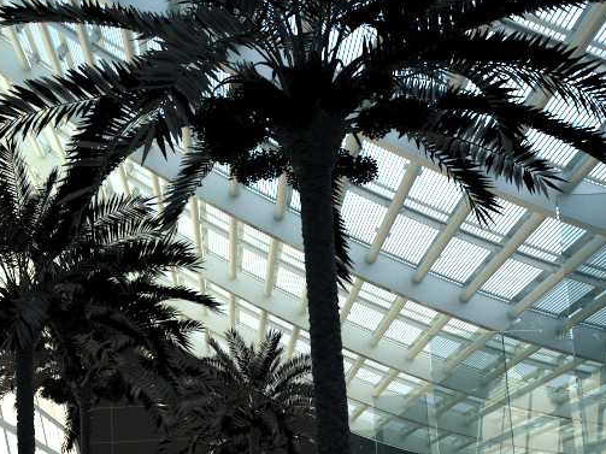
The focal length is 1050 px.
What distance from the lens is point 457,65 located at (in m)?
7.07

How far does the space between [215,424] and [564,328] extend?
18992 millimetres

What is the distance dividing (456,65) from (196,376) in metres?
13.4

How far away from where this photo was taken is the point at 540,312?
6.36m

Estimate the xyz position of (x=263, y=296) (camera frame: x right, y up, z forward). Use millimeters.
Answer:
(-987, -1737, 25907)

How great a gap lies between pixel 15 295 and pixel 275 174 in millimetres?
5480

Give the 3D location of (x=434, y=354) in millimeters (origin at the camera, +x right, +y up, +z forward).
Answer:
(890, -870, 7126)

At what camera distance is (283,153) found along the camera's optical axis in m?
8.78

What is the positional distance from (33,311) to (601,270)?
8482 millimetres

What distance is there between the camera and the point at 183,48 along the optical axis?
6620mm

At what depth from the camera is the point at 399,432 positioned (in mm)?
9777

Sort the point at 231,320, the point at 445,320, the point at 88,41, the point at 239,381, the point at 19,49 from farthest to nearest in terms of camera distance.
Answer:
the point at 231,320 → the point at 239,381 → the point at 445,320 → the point at 19,49 → the point at 88,41

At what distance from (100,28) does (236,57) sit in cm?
412

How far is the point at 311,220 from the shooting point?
312 inches

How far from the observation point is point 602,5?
1026 centimetres

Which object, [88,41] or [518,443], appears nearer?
[518,443]

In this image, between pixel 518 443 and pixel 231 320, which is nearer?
pixel 518 443

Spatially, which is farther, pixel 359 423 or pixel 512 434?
pixel 359 423

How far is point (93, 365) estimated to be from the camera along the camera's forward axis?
1790 cm

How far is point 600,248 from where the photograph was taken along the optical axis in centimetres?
441

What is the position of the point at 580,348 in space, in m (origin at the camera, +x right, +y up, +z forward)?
(1.12, -0.50, 4.28)

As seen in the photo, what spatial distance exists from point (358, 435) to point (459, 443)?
5.72 m

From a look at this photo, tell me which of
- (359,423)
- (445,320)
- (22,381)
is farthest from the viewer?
(359,423)
